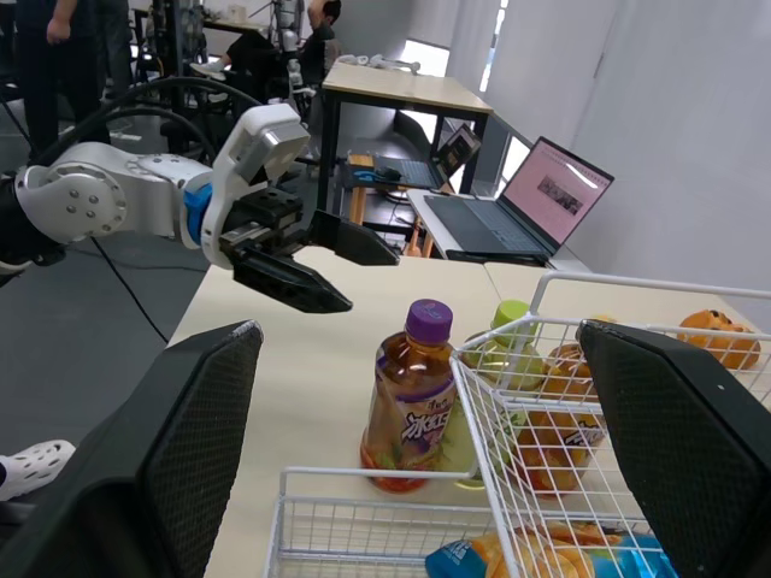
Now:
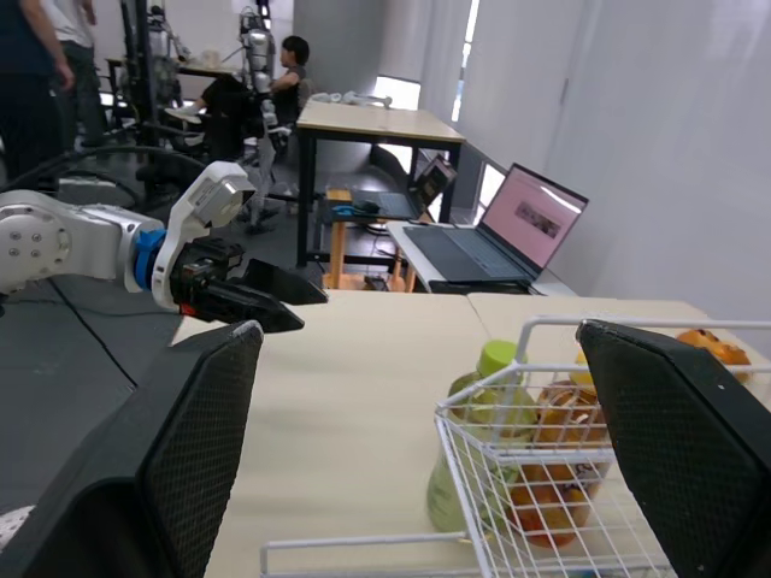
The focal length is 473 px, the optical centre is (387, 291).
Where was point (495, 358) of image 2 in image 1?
[509, 316]
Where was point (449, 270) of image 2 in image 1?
[467, 241]
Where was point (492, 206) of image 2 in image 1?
[514, 179]
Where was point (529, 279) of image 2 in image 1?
[546, 255]
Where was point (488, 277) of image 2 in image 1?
[506, 250]
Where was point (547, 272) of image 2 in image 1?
[565, 249]
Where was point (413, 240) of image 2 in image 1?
[433, 209]
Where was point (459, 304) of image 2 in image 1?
[476, 271]
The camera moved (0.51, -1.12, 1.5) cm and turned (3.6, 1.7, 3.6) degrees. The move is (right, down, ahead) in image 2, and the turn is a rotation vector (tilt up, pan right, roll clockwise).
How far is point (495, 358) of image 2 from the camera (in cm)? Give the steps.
In image 1: (509, 316)
Lens distortion: small
Without the rotation = (509, 316) rotated by (-3.6, -1.7, -3.6) degrees = (497, 338)
Disparity in y = 338 - 358 = -20 px
Pixels from centre = 338 - 291 = 47 px
Depth = (focal length * move down - pixels from centre * move ahead) / disparity = (473 * (-1.12) - 47 * 1.5) / (-20) = (-529.76 - 70.5) / (-20) = -600.26 / (-20) = 30.0 cm
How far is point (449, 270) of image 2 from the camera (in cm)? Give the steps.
In image 1: (467, 241)
Lens distortion: small
Without the rotation = (467, 241) rotated by (-3.6, -1.7, -3.6) degrees = (450, 267)
Disparity in y = 267 - 270 = -3 px, too small to triangulate
Depth ≈ 109.2 cm
